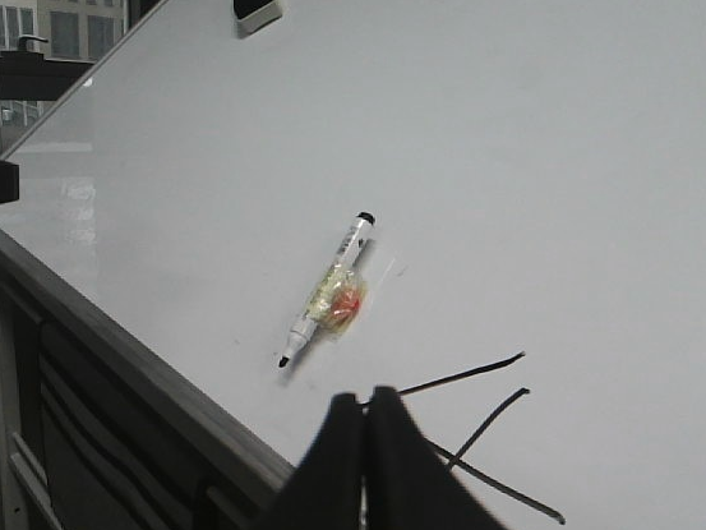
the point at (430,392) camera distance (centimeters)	38.3
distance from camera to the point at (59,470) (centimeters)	83.2
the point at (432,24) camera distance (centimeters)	61.3
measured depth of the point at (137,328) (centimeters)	54.7
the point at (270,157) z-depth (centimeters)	61.1
